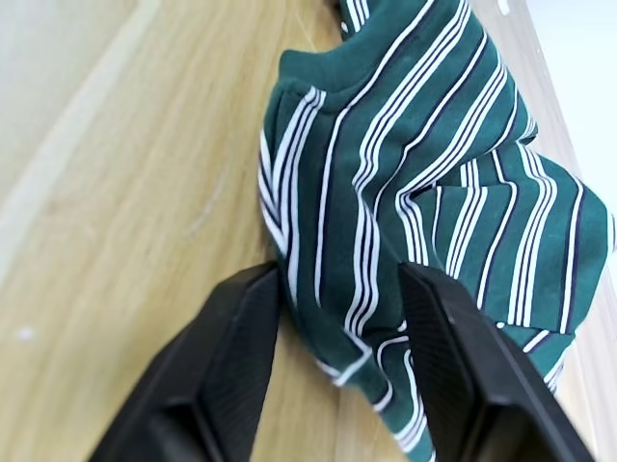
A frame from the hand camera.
Estimate how far from the lens pixel [339, 48] is.
[1] 25.7 centimeters
[2] 51.2 centimeters
[3] 6.5 centimeters
[4] 12.9 centimeters
=> [4] 12.9 centimeters
Please compare pixel [282, 368] and pixel [523, 353] and say which is nearer to the camera.
[1] pixel [523, 353]
[2] pixel [282, 368]
=> [1] pixel [523, 353]
distance from camera to pixel [275, 114]?
[1] 10.4 centimeters
[2] 6.2 centimeters
=> [1] 10.4 centimeters
Where along the depth axis is pixel [296, 443], counting from the camera?
[1] 5.0 centimeters
[2] 9.8 centimeters
=> [2] 9.8 centimeters
Give me the range from the camera to pixel [281, 104].
[1] 15.9 centimeters
[2] 10.5 centimeters
[3] 6.9 centimeters
[4] 24.2 centimeters
=> [2] 10.5 centimeters
